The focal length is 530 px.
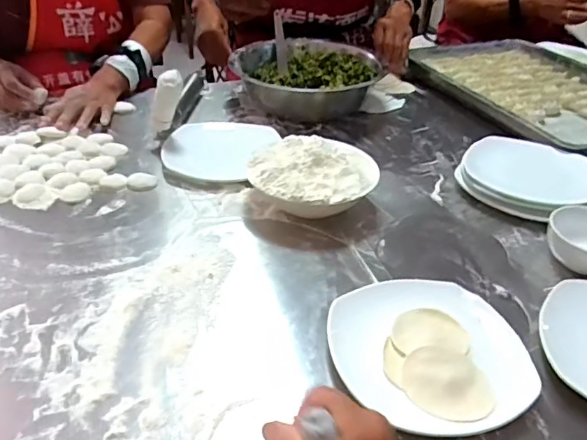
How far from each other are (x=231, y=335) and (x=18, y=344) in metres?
0.202

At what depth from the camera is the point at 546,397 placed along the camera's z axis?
0.475m

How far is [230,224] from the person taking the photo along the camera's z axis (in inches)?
26.78

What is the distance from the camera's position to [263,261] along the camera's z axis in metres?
0.618

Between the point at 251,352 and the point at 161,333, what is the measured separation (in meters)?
0.092

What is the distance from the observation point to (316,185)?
0.658 m

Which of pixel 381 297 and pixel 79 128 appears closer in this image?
pixel 381 297

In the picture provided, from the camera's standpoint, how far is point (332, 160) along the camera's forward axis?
700mm

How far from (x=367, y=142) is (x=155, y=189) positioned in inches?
14.10

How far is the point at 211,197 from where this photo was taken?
0.727 m

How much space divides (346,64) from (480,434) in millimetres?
703

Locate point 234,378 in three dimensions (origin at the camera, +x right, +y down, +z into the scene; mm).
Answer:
(-53, 143, 483)

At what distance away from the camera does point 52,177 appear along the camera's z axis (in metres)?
0.745

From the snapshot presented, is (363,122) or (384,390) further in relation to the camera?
(363,122)

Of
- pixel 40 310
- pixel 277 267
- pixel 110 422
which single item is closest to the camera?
pixel 110 422

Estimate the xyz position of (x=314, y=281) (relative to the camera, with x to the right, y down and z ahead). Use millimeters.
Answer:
(24, 69, 593)

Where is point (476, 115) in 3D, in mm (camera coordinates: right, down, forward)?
(339, -193, 986)

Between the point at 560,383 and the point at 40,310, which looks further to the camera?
the point at 40,310

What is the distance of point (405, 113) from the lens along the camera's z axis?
3.237 ft

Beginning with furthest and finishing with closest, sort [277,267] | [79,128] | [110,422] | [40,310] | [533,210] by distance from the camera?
[79,128], [533,210], [277,267], [40,310], [110,422]

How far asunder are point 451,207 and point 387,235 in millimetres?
121

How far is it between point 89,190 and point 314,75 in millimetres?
463

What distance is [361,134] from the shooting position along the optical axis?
2.999ft
